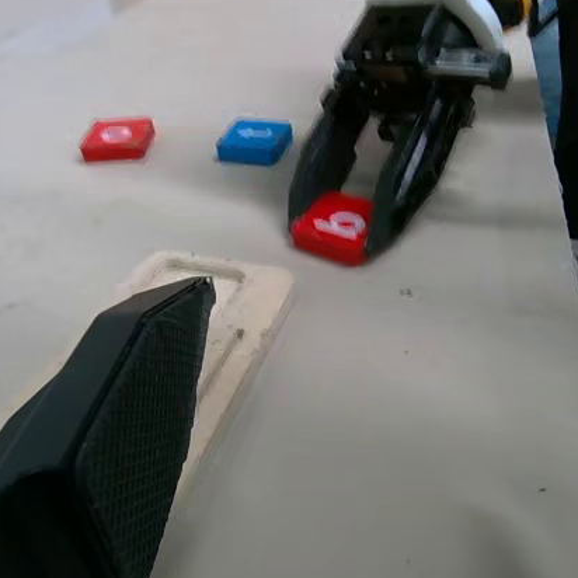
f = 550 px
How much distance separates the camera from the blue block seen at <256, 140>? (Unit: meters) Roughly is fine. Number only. 0.28
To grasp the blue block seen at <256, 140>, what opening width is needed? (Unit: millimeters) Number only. 36
